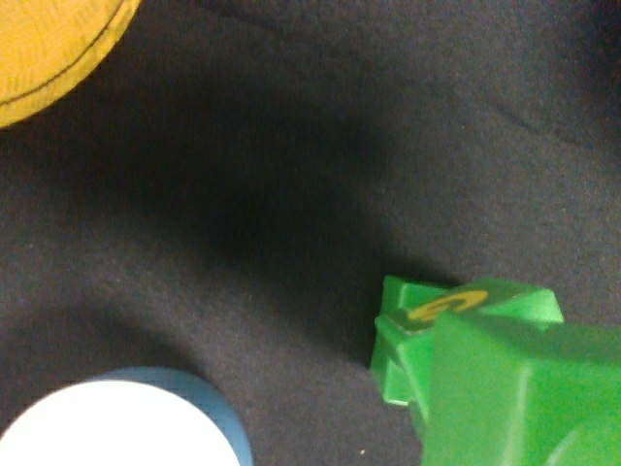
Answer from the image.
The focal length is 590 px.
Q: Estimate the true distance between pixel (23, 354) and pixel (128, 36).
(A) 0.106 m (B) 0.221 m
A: A
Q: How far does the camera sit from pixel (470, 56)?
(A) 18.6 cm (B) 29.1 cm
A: A
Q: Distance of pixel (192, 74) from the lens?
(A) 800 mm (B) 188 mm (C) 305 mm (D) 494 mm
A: B
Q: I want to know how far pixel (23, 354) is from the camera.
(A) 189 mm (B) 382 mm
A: A
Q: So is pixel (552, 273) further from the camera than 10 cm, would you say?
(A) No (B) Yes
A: B
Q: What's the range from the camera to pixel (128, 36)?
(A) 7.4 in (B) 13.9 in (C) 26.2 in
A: A
